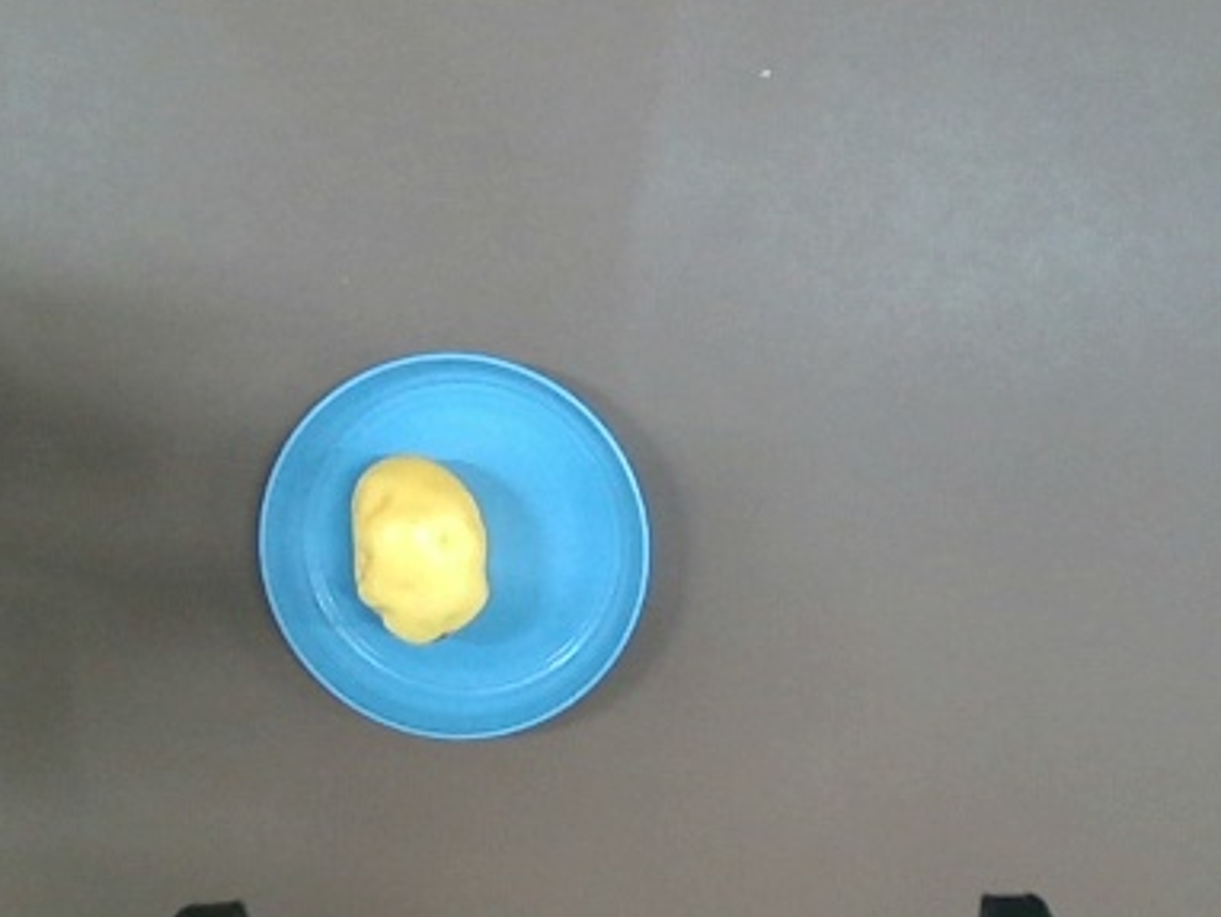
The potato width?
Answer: 64 millimeters
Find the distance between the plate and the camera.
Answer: 631 millimeters
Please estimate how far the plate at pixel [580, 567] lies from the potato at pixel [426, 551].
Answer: 82 millimeters
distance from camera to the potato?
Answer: 587 millimeters
